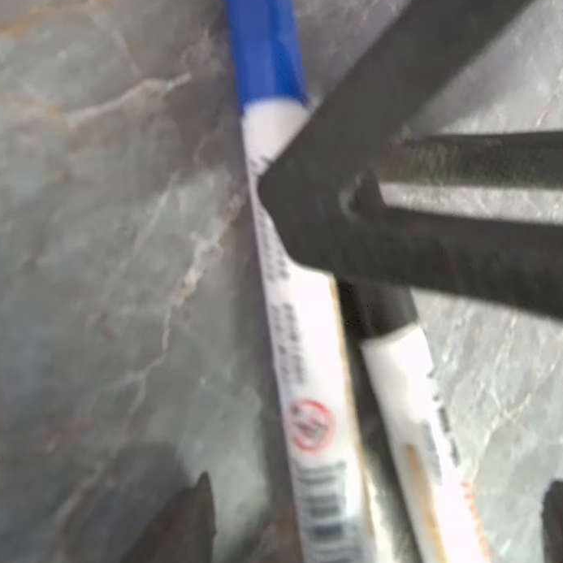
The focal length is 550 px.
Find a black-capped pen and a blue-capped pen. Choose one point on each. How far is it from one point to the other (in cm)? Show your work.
Black-capped pen: pixel (409, 396), depth ≈ 11.0 cm
Blue-capped pen: pixel (308, 371), depth ≈ 10.2 cm
Gap across the image ≈ 2.1 cm
Depth gap = 11.0 - 10.2 = 0.8 cm
Distance = sqrt(gap across the image^2 + depth gap^2) = sqrt(2.1^2 + 0.8^2) = 2.2 cm
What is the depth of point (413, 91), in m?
0.066
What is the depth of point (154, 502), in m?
0.096
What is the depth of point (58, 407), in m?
0.091
